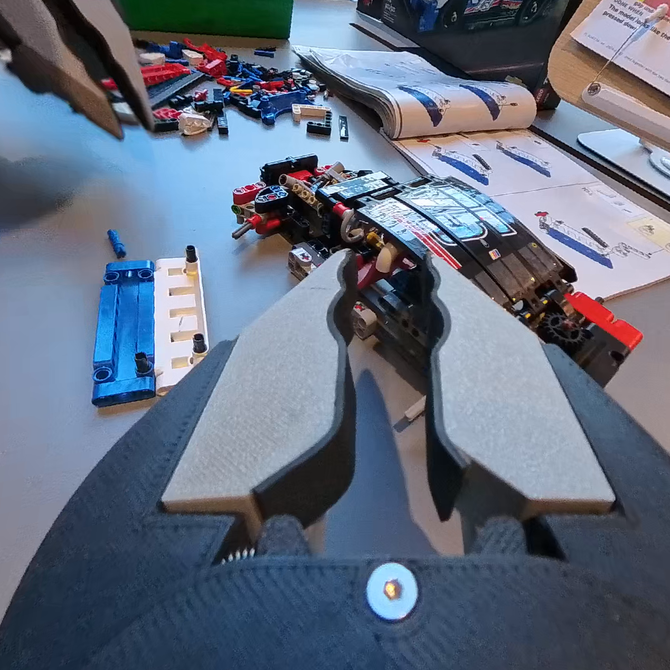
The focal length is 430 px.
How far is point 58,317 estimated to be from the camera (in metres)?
0.233

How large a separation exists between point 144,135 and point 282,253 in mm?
183

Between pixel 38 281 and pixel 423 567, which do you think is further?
pixel 38 281

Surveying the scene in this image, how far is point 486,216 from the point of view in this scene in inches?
8.21

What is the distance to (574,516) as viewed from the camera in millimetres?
60

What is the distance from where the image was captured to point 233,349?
0.319ft

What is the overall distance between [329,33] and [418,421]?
672 mm

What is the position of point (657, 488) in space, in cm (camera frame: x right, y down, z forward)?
(5.0, 2.3, 6.2)

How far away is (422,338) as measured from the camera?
219 mm

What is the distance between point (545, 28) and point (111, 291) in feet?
1.838

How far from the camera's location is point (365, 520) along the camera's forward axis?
0.585ft

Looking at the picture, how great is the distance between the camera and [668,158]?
445 millimetres

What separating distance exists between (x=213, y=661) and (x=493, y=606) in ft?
0.100

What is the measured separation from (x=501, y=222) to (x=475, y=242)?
28 millimetres

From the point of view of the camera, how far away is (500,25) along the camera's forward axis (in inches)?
20.23

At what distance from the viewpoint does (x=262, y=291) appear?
257 millimetres

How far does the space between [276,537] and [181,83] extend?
475 mm

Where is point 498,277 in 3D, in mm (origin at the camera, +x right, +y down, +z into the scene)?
(77, -27, 186)

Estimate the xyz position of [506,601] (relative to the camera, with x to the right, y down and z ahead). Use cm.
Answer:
(2.0, 3.0, 5.0)
